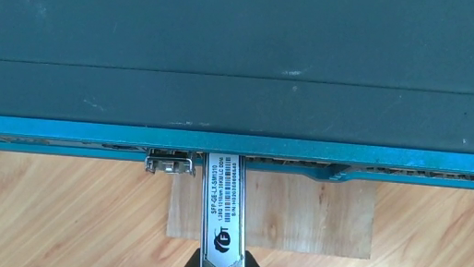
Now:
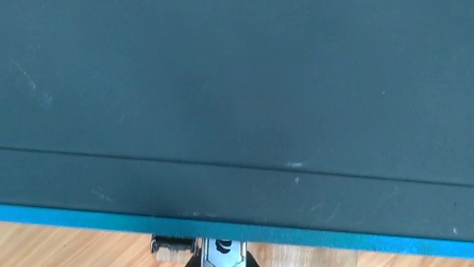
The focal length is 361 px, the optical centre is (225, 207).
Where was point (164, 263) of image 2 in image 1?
[174, 239]
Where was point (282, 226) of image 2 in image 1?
[279, 137]
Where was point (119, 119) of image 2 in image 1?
[112, 27]
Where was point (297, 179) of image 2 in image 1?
[295, 88]
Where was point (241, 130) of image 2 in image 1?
[236, 38]
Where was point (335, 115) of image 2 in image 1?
[335, 22]
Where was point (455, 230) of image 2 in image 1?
[465, 141]
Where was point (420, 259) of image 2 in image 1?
[439, 238]
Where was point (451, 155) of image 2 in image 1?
[461, 63]
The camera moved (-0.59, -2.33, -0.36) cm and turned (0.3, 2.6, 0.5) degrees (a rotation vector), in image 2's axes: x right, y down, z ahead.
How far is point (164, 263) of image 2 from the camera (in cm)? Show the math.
Match in image 1: (174, 239)
Lens distortion: small
With the camera's turn undone = (174, 239) rotated by (-0.3, -2.6, -0.5) degrees = (157, 242)
Disparity in y = 242 - 263 = -21 px
Pixels from centre = 242 - 207 = 35 px
Depth = (focal length · move down - pixels from centre · move ahead) / disparity = (361 · (-2.33) - 35 · (-0.36)) / (-21) = (-841.13 - (-12.6)) / (-21) = -828.53 / (-21) = 39.5 cm
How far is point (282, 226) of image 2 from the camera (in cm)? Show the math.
Match in image 1: (279, 137)
Lens distortion: small
With the camera's turn undone = (279, 137) rotated by (-0.3, -2.6, -0.5) degrees = (262, 139)
Disparity in y = 139 - 226 = -87 px
Pixels from centre = 139 - 207 = -68 px
Depth = (focal length · move down - pixels from centre · move ahead) / disparity = (361 · (-2.33) - (-68) · (-0.36)) / (-87) = (-841.13 - 24.48) / (-87) = -865.61 / (-87) = 9.9 cm
